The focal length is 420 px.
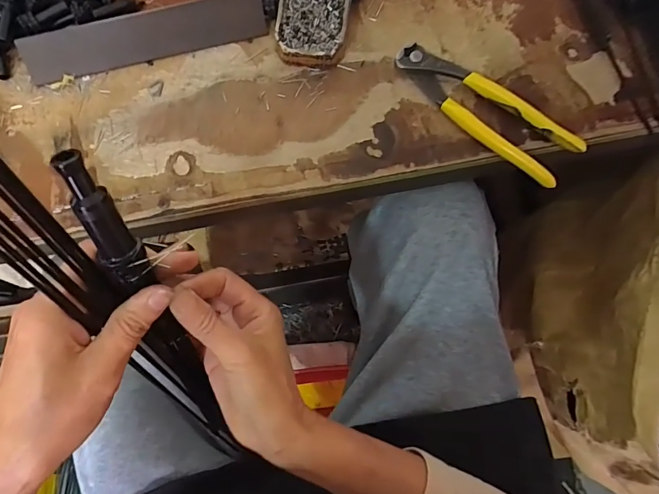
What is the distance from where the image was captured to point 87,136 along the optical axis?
35.2 cm

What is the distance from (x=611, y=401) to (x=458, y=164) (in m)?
0.268

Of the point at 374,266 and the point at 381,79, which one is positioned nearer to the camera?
the point at 381,79

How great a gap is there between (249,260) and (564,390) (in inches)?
29.79

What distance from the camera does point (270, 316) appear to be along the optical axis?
29.0 cm

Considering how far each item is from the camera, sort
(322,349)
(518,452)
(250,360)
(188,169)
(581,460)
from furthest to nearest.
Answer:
(322,349) → (581,460) → (518,452) → (188,169) → (250,360)

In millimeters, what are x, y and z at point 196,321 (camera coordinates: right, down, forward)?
(-83, 46, 254)

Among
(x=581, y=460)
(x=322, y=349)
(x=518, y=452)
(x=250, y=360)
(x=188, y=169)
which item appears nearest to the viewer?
(x=250, y=360)

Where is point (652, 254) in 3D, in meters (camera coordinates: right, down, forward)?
(0.294, 0.007, 0.413)

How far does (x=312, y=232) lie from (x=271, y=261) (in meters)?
0.130

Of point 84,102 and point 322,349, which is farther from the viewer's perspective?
point 322,349

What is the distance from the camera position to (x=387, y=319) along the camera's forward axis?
43.2cm

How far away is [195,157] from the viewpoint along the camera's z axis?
35.3 centimetres

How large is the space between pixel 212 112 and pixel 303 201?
68.1cm

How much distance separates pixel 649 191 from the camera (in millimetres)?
445

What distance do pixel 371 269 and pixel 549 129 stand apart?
0.697 ft

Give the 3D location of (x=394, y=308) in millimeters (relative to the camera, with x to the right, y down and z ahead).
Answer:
(64, 61, 428)

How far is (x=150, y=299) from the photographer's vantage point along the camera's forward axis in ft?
0.747

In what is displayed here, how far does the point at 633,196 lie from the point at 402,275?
0.259 metres

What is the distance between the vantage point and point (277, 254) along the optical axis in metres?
1.049

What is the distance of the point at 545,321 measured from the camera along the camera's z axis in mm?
507

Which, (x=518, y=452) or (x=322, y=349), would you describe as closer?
(x=518, y=452)

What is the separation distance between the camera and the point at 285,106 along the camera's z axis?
1.208 ft
